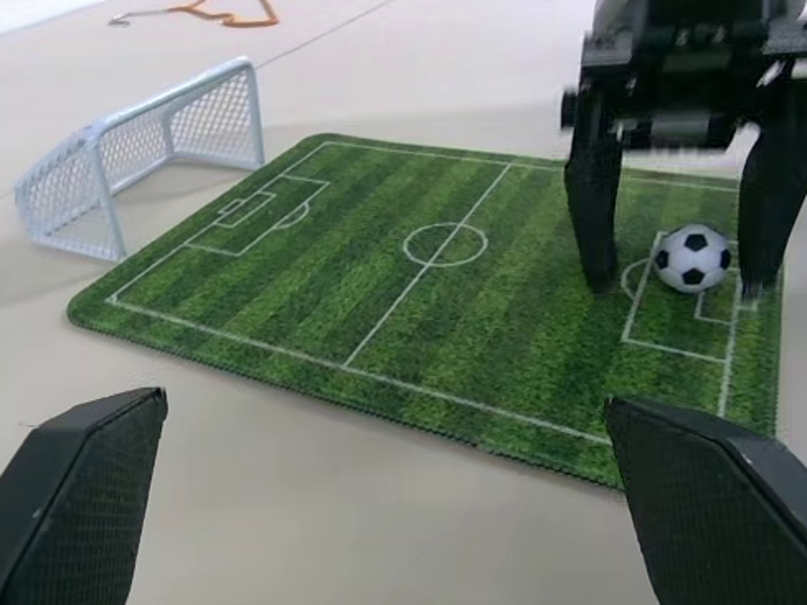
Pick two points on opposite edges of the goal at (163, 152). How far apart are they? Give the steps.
Actual span ≈ 13.0 cm
Endpoints: (34, 239), (256, 90)
Apparent span = √((256 − 34)² + (239 − 90)²) = 267 px
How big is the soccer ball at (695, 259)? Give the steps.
Actual span ≈ 2.3 cm
Endpoints: (660, 242), (725, 274)
Apparent span = √((725 − 660)² + (274 − 242)²) = 72 px
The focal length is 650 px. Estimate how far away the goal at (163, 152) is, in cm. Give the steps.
Distance from the camera = focal length × actual span ÷ apparent span = 650 × 13.0 ÷ 267 = 31.6 cm
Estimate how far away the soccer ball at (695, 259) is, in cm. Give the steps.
Distance from the camera = focal length × actual span ÷ apparent span = 650 × 2.3 ÷ 72 = 20.8 cm
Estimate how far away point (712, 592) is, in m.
0.074
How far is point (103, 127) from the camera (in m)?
0.244
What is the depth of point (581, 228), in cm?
22.3
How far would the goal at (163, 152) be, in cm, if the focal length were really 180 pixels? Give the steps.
Distance from the camera = focal length × actual span ÷ apparent span = 180 × 13.0 ÷ 267 = 8.8 cm
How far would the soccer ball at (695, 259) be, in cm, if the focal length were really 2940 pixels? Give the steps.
Distance from the camera = focal length × actual span ÷ apparent span = 2940 × 2.3 ÷ 72 = 93.9 cm
